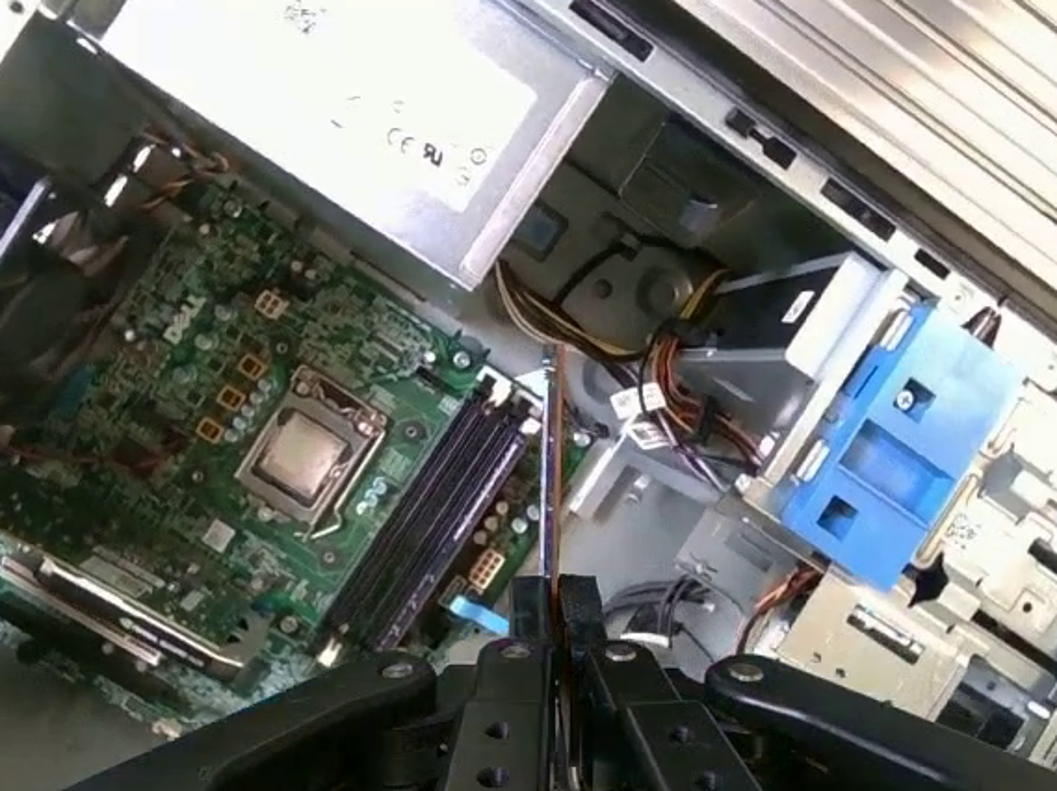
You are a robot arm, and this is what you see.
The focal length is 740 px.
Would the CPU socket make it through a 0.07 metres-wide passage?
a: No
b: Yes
b
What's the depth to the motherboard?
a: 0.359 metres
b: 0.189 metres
a
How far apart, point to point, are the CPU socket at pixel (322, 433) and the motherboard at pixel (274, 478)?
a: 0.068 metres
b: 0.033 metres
b
